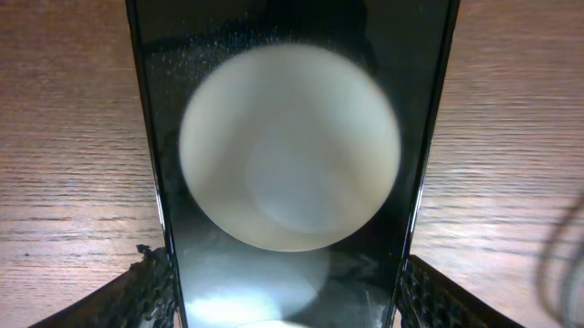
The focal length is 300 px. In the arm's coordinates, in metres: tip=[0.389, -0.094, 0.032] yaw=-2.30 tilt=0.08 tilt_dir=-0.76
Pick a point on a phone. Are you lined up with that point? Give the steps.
Phone: at (323, 287)
Where the gripper would land: (289, 269)
Gap right in the picture ≈ 0.010 m
Gap up in the picture ≈ -0.003 m
Picture right, in the arm's axes = (cos(yaw), sin(yaw)) = (cos(-2.30), sin(-2.30)) = (-0.666, -0.746)
Picture up, in the arm's axes = (-sin(yaw), cos(yaw)) = (0.746, -0.666)
Move = gap right × picture right + gap up × picture up = 0.010 × (-0.666, -0.746) + (-0.003) × (0.746, -0.666) = (-0.009, -0.005) m
New position = tip + move = (0.389, -0.094) + (-0.009, -0.005) = (0.380, -0.099) m
Distance to move = √((-0.009)² + (-0.005)²) = 0.010 m
Lined up (within 0.02 m)? 0.010 < 0.02, so yes
